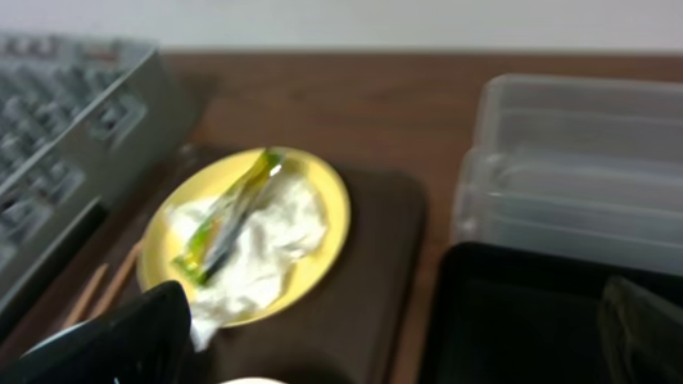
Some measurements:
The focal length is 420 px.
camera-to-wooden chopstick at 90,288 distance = 363 mm
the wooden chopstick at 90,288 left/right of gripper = Left
